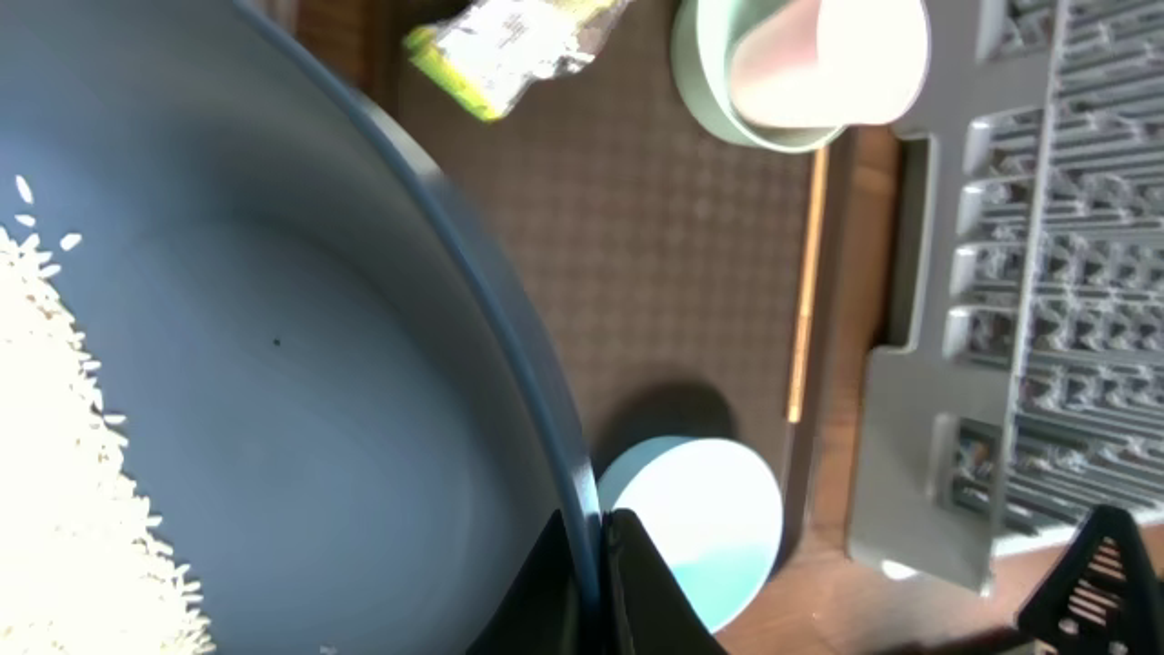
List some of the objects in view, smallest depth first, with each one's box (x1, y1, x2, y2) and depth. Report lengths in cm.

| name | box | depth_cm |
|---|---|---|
| yellow snack packet | [404, 0, 631, 122] | 26.9 |
| pink cup | [729, 0, 929, 127] | 28.2 |
| pale green bowl | [671, 0, 844, 153] | 33.1 |
| brown placemat | [389, 0, 811, 475] | 35.0 |
| light blue cup | [598, 437, 782, 631] | 37.4 |
| wooden chopstick | [788, 147, 829, 424] | 38.9 |
| gray plastic dish rack | [849, 0, 1164, 591] | 51.2 |

